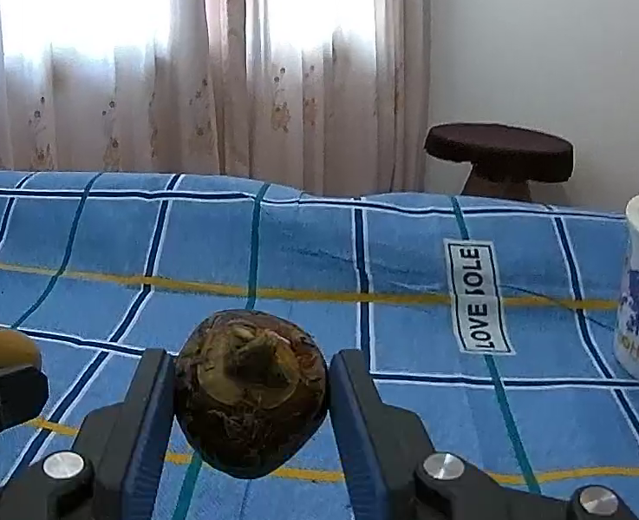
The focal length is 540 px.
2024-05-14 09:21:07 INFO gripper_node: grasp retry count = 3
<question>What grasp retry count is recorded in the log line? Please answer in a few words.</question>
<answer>3 retries</answer>
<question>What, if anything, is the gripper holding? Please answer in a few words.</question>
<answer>A round, dark brown vegetable-like object</answer>
<question>how much behind point 5,276 is the dark stool at pixel 497,148
[cm] No need to be exact.</question>
<answer>150 centimetres</answer>
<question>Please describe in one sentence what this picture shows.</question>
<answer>A dark two-fingered gripper holds a round, brownish item above a blue checked cloth, with a patterned curtain and a dark stool in the background.</answer>
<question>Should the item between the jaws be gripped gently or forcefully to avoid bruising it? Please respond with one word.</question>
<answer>Gently</answer>
